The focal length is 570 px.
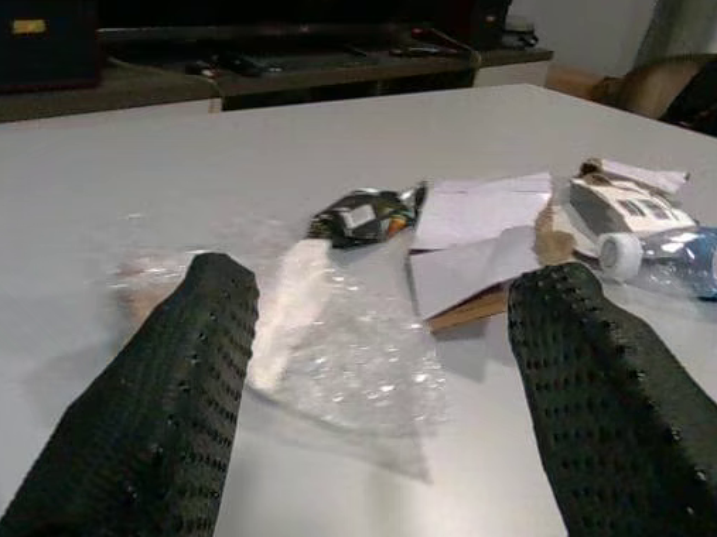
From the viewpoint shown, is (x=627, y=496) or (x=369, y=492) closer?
(x=627, y=496)

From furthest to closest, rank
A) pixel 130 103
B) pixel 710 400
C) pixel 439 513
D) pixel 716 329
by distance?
pixel 130 103 > pixel 716 329 > pixel 439 513 > pixel 710 400

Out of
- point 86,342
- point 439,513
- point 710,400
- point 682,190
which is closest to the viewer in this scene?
point 710,400

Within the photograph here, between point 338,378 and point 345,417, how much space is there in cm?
2.1

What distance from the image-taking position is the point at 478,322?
0.350m

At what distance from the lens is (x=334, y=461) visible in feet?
0.811

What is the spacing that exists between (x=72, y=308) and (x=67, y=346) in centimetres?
3.4

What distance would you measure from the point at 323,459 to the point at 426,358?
3.02 inches

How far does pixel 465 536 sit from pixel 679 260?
296 millimetres

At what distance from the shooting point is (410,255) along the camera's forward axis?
39.8 cm

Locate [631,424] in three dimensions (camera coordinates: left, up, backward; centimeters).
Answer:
(-3.1, -1.8, -6.6)

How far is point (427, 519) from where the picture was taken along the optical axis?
229 mm

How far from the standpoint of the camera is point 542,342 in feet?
0.306

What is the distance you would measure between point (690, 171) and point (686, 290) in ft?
1.085

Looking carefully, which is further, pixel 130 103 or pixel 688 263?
pixel 130 103

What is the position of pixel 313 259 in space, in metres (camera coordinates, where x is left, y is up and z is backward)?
(0.025, 0.005, -0.314)

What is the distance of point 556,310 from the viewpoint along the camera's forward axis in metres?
0.089

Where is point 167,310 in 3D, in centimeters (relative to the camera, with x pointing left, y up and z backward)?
(2.7, -0.6, -7.9)

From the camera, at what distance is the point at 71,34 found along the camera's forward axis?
3.127 ft

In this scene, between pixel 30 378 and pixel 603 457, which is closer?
pixel 603 457

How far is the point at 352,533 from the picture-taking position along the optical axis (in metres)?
0.220

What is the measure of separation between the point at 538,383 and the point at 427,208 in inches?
14.11

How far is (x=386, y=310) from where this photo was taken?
0.300 m
